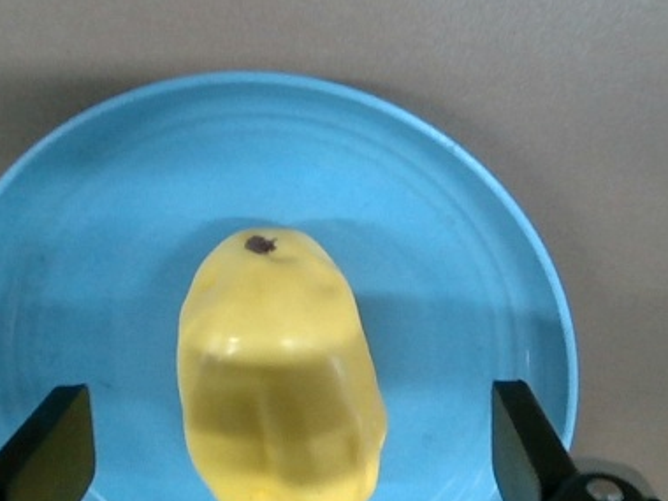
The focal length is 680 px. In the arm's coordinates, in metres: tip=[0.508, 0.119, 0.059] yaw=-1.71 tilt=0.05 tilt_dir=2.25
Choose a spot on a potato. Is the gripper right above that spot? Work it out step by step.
Potato: pixel (280, 387)
Going straight down, the gripper lands at: (293, 397)
Error right in the picture: about -0.003 m
Error up in the picture: about 0.003 m
Picture right, in the arm's axes = (cos(yaw), sin(yaw)) = (cos(-1.71), sin(-1.71)) = (-0.139, -0.990)
Picture up, in the arm's axes = (-sin(yaw), cos(yaw)) = (0.990, -0.139)
Move = error right * picture right + error up * picture up = -0.003 * (-0.139, -0.990) + 0.003 * (0.990, -0.139) = (0.003, 0.003) m
Goal = tip + move = (0.508, 0.119) + (0.003, 0.003) = (0.511, 0.122) m
Distance to move = sqrt(0.003^2 + 0.003^2) = 0.004 m
Lined up (within 0.02 m)? 0.004 < 0.02, so yes
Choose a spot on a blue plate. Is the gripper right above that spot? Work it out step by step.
Blue plate: pixel (90, 241)
Going straight down, the gripper lands at: (293, 397)
Error right in the picture: about -0.069 m
Error up in the picture: about 0.025 m
Picture right, in the arm's axes = (cos(yaw), sin(yaw)) = (cos(-1.71), sin(-1.71)) = (-0.139, -0.990)
Picture up, in the arm's axes = (-sin(yaw), cos(yaw)) = (0.990, -0.139)
Move = error right * picture right + error up * picture up = -0.069 * (-0.139, -0.990) + 0.025 * (0.990, -0.139) = (0.034, 0.065) m
Goal = tip + move = (0.508, 0.119) + (0.034, 0.065) = (0.542, 0.184) m
Distance to move = sqrt(0.034^2 + 0.065^2) = 0.073 m
Lined up (within 0.02 m)? 0.073 >= 0.02, so no
